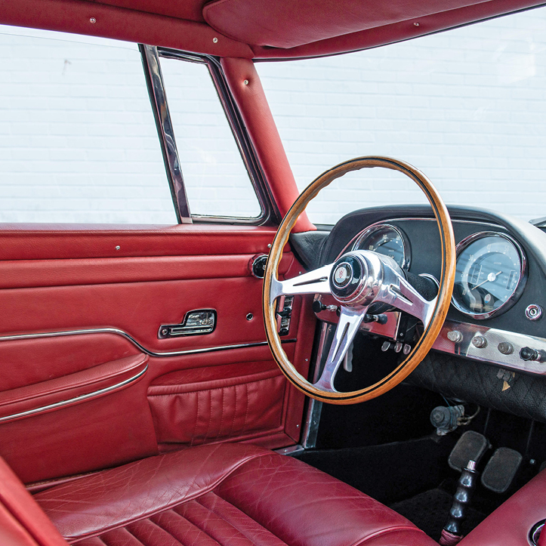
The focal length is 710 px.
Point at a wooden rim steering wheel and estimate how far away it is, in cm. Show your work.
Location: (359, 288)
Edges: (317, 399), (409, 165)
Apparent size = sqrt((409 - 317)^2 + (399 - 165)^2) = 251 px
Real size: about 36.4 cm
Distance = focal length * real size / apparent size = 710 * 36.4 / 251 = 103.0 cm
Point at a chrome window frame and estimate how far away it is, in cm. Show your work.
Location: (173, 150)
Edges: (156, 47), (245, 224)
Apparent size = sqrt((245 - 156)^2 + (224 - 47)^2) = 198 px
Real size: about 38.2 cm
Distance = focal length * real size / apparent size = 710 * 38.2 / 198 = 137.0 cm
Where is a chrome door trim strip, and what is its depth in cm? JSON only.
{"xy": [100, 330], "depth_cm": 118.3}
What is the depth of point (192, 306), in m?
1.28
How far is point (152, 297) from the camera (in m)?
1.23
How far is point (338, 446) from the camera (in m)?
1.38
